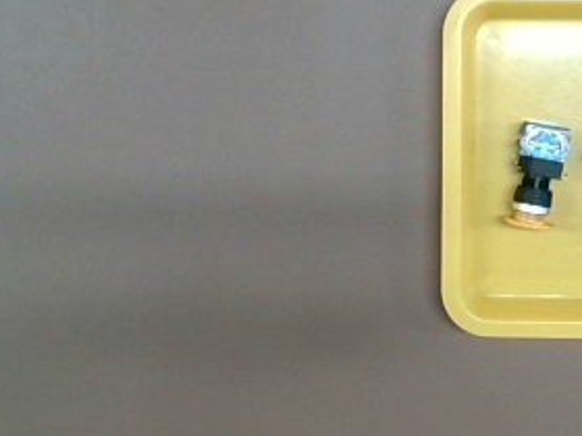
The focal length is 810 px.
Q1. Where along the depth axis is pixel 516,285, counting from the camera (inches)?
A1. About 24.5 inches

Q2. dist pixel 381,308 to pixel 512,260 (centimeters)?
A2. About 11.2 centimeters

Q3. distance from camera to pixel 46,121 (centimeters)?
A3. About 67.3 centimeters

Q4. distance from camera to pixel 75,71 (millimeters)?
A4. About 661 millimeters

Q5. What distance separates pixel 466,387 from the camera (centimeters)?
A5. About 64.2 centimeters

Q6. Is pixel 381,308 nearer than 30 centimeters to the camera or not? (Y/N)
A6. N

